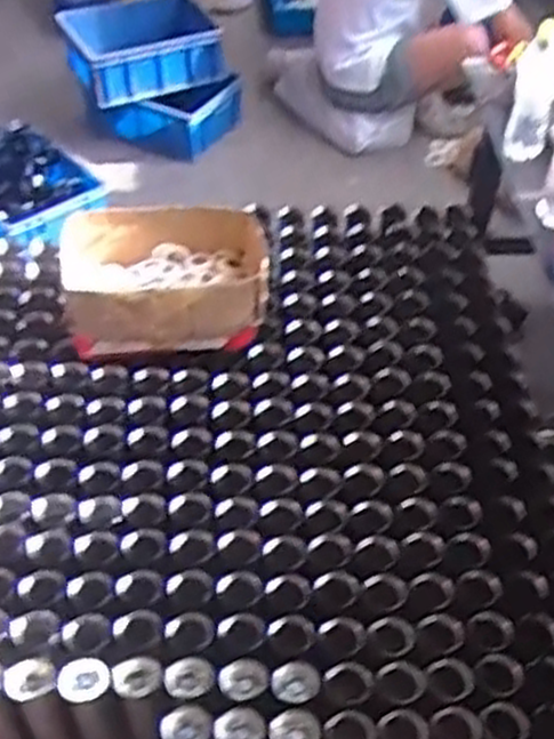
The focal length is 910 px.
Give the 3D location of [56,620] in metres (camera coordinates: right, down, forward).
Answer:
(-0.345, 0.394, 1.395)

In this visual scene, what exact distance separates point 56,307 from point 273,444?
0.58 meters

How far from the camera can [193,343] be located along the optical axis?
177.3cm

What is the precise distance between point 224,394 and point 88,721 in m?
0.67

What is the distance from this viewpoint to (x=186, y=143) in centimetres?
290.3

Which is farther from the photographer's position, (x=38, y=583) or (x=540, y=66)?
(x=540, y=66)

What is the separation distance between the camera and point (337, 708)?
1291mm

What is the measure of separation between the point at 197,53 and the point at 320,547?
183.7cm

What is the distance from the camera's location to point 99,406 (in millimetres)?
1724

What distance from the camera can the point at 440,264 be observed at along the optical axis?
6.721 feet

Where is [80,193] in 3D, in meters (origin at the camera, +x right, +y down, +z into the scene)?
(-0.534, -0.470, 2.571)

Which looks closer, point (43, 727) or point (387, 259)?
point (43, 727)

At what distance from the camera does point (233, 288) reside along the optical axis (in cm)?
173.3

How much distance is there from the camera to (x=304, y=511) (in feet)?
5.03

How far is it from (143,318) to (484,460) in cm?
67.9

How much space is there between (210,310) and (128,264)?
0.968 feet

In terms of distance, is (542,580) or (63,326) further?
(63,326)

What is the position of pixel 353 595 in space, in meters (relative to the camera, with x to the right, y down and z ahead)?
(0.122, 0.363, 1.415)

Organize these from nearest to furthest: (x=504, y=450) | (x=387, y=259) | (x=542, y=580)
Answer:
(x=542, y=580)
(x=504, y=450)
(x=387, y=259)

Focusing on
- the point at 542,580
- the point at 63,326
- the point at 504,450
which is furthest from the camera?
the point at 63,326

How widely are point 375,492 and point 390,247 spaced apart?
0.71 meters

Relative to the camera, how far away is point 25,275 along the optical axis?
1.96 m

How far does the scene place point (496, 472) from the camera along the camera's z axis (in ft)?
5.24
